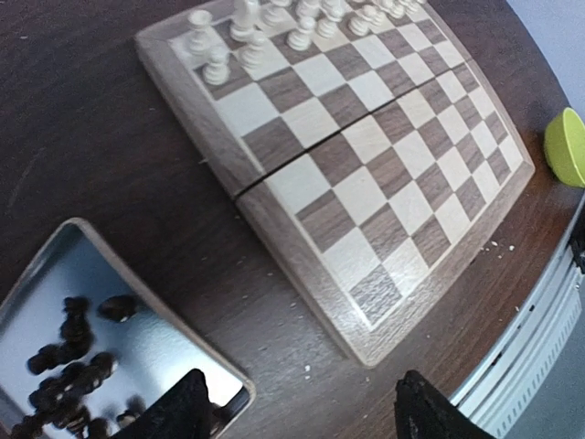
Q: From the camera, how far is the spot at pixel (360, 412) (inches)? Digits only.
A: 8.3
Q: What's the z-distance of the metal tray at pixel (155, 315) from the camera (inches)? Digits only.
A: 7.0
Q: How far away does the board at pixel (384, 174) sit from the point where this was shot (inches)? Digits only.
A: 8.2
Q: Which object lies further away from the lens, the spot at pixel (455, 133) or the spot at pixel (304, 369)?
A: spot at pixel (455, 133)
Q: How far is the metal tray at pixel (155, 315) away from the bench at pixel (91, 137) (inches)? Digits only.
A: 5.2
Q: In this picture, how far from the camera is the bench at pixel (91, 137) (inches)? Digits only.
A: 6.9
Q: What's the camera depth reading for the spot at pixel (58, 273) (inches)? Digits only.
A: 6.2
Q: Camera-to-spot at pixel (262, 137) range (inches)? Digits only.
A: 7.3
